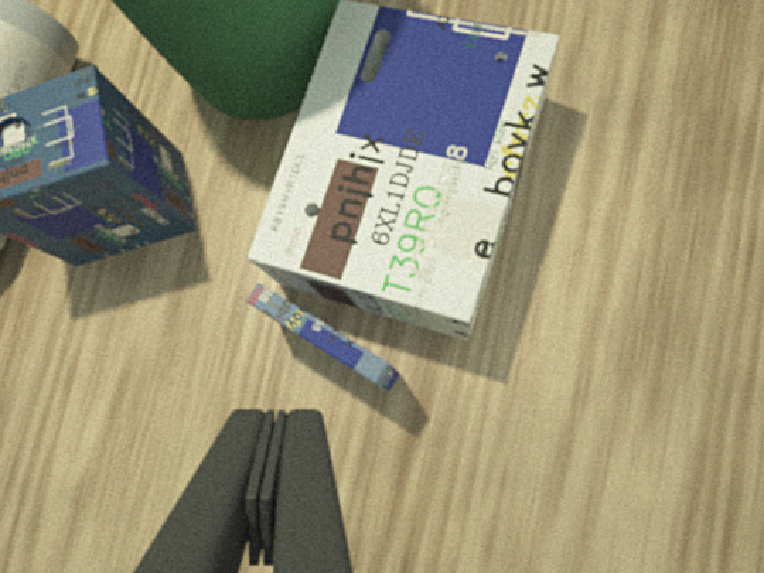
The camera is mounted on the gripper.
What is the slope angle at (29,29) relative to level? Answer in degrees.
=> around 52°
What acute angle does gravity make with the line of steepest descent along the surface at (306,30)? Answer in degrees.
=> around 3°
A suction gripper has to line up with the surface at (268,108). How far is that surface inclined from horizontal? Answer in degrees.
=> around 85°
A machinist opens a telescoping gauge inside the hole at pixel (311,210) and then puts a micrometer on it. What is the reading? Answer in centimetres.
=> around 0.7 centimetres
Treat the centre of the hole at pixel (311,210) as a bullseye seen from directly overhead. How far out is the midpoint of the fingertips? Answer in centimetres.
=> around 9.6 centimetres
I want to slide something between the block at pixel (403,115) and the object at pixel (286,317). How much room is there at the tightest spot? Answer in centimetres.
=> around 0.8 centimetres
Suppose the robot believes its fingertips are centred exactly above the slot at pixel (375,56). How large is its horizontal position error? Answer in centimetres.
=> around 16.3 centimetres
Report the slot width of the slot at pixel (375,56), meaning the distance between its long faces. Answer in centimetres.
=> around 0.7 centimetres
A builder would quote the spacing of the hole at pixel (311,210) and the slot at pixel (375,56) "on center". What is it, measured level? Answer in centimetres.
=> around 7.4 centimetres
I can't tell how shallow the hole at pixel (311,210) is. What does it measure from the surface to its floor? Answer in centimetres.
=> around 0.9 centimetres
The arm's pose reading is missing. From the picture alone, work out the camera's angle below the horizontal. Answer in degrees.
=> around 74°
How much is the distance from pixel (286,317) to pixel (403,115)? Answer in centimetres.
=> around 9.9 centimetres
